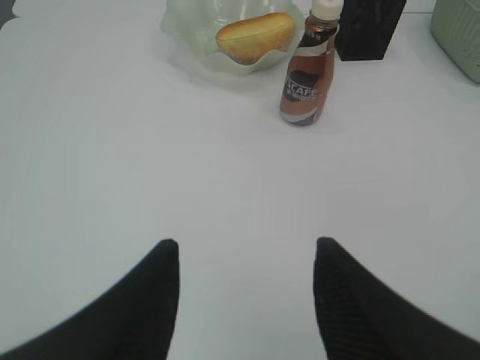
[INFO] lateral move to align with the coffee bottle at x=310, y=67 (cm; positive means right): 7.7
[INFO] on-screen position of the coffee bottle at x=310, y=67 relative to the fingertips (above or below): above
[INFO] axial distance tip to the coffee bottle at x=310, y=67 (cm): 34.2
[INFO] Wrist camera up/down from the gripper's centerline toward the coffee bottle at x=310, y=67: up
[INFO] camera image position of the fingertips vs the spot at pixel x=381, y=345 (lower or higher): higher
